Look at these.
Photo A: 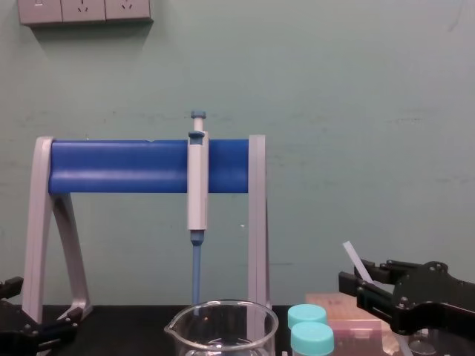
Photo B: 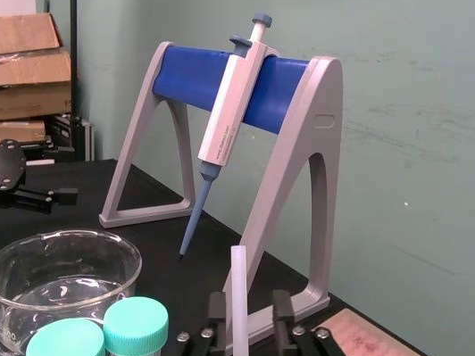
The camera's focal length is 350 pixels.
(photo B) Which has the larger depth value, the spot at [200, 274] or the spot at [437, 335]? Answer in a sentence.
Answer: Of the spot at [200, 274] and the spot at [437, 335], the more distant from the viewpoint is the spot at [437, 335].
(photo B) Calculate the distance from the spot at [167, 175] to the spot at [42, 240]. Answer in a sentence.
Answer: The direct distance between the spot at [167, 175] and the spot at [42, 240] works out to 0.984 m.
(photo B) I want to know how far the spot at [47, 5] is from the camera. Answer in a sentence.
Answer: The range from the camera to the spot at [47, 5] is 2.049 m.
